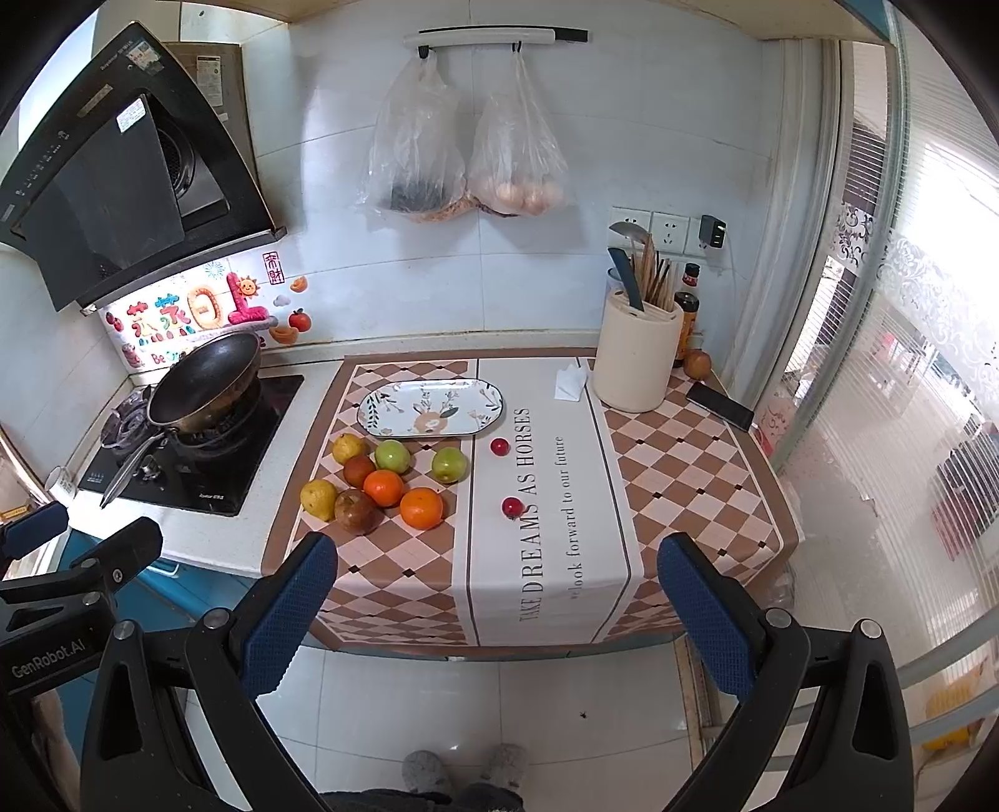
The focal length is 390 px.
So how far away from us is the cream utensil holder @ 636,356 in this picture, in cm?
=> ~65.0 cm.
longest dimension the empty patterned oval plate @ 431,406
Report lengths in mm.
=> ~286 mm.
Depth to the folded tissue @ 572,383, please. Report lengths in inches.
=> ~30.6 in.
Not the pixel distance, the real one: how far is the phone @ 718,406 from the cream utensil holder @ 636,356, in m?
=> ~0.253 m.
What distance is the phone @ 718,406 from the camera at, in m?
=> ~0.730 m.
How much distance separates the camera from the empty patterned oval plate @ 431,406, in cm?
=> ~74.8 cm.
